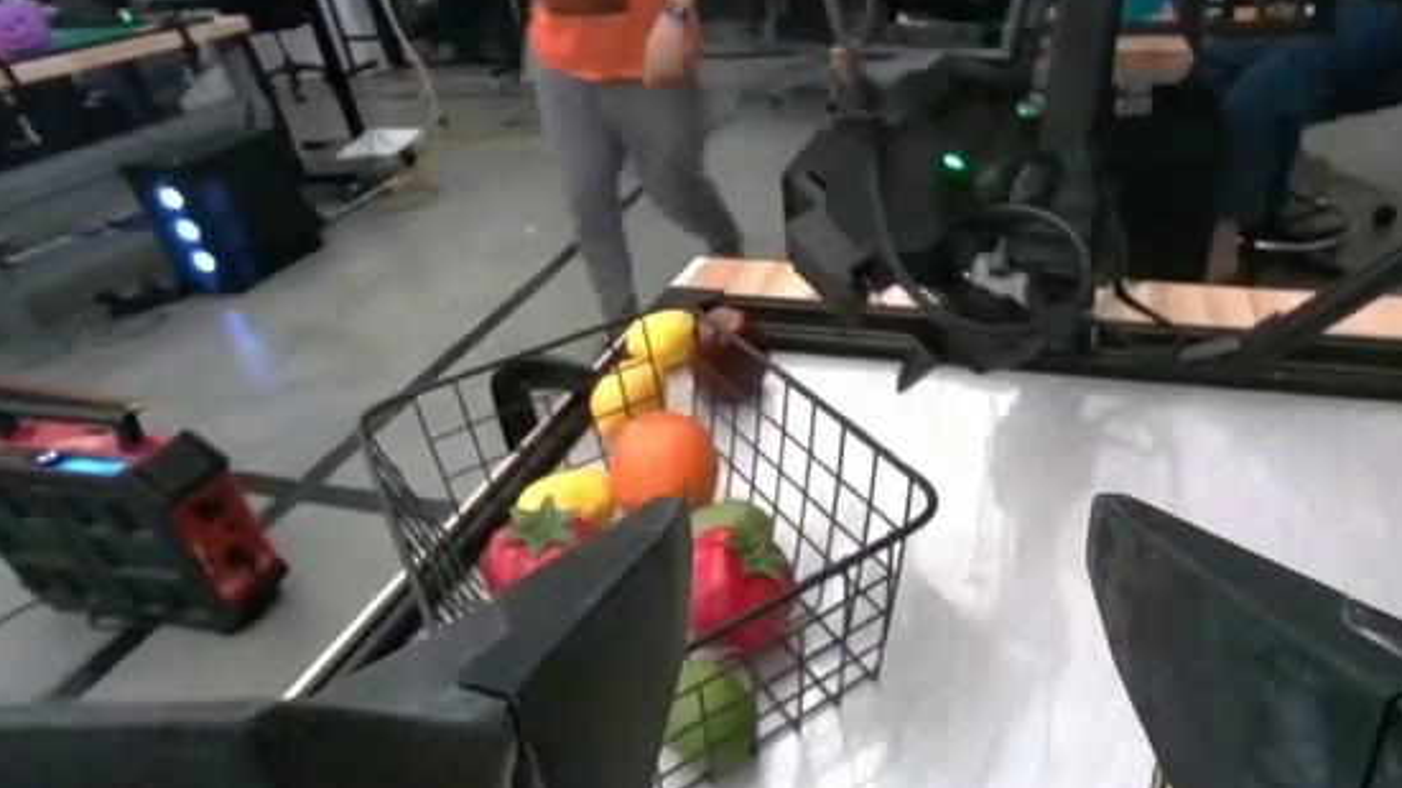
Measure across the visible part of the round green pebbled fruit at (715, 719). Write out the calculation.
Real span: about 4.9 cm
Opposite edges: (702, 767), (729, 671)
Span in the image = sqrt((729 - 702)^2 + (767 - 671)^2) = 100 px
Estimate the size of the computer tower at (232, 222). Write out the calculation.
Real span: about 52.9 cm
Opposite edges: (201, 140), (255, 283)
Span in the image = sqrt((255 - 201)^2 + (283 - 140)^2) = 153 px
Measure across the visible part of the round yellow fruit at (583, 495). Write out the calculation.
Real span: about 5.2 cm
Opposite edges: (532, 484), (612, 501)
Span in the image = sqrt((612 - 532)^2 + (501 - 484)^2) = 82 px
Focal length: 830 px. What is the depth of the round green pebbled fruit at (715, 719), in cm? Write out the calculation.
Depth = focal length * real span / span in the image = 830 * 4.9 / 100 = 40.7 cm
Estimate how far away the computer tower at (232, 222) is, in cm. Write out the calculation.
Depth = focal length * real span / span in the image = 830 * 52.9 / 153 = 287.0 cm
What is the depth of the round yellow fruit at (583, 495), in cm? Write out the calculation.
Depth = focal length * real span / span in the image = 830 * 5.2 / 82 = 52.6 cm
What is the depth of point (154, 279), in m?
3.11
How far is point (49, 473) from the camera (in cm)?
146.7
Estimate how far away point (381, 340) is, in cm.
270.2
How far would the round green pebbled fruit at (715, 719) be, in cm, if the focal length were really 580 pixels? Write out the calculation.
Depth = focal length * real span / span in the image = 580 * 4.9 / 100 = 28.4 cm
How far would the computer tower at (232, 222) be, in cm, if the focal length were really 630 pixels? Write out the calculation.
Depth = focal length * real span / span in the image = 630 * 52.9 / 153 = 217.8 cm
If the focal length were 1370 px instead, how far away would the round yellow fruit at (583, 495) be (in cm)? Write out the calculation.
Depth = focal length * real span / span in the image = 1370 * 5.2 / 82 = 86.9 cm
